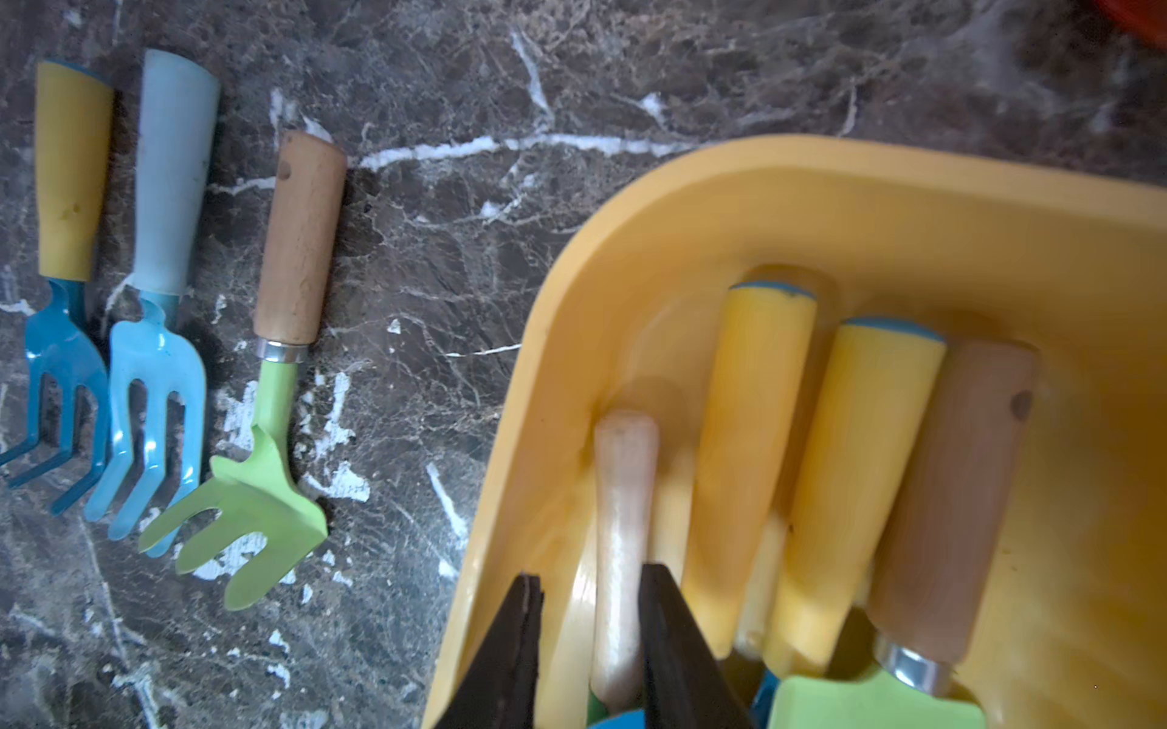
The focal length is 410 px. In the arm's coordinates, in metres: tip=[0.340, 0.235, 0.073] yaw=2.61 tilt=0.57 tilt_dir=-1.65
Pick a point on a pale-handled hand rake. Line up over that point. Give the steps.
Pale-handled hand rake: pixel (624, 493)
Spot straight below the gripper: (628, 539)
Error right in the picture ≈ -0.001 m
Error up in the picture ≈ 0.014 m
Picture right, in the arm's axes = (cos(yaw), sin(yaw)) = (cos(2.61), sin(2.61)) = (-0.862, 0.507)
Picture up, in the arm's axes = (-sin(yaw), cos(yaw)) = (-0.507, -0.862)
Move = error right · picture right + error up · picture up = -0.001 · (-0.862, 0.507) + 0.014 · (-0.507, -0.862) = (-0.006, -0.013) m
Goal = tip + move = (0.340, 0.235) + (-0.006, -0.013) = (0.334, 0.222) m
Length of the move = √((-0.006)² + (-0.013)²) = 0.014 m
Lined up before the move (within 0.02 m)? 0.014 < 0.02, so yes
